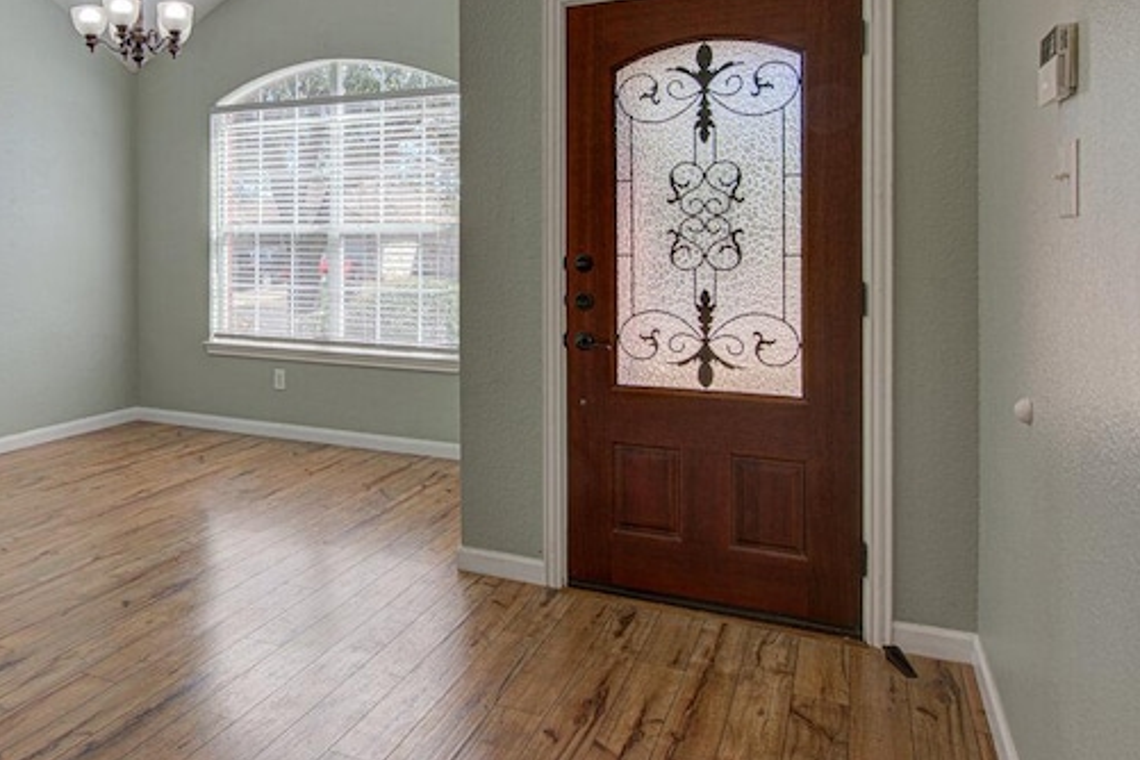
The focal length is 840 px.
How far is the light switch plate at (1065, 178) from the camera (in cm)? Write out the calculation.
Endpoints: (1068, 139), (1067, 218)
Physical span ≈ 14.3 cm
Apparent span = √((1068 − 1067)² + (218 − 139)²) = 79 px
Distance = focal length × physical span ÷ apparent span = 840 × 14.3 ÷ 79 = 152.1 cm
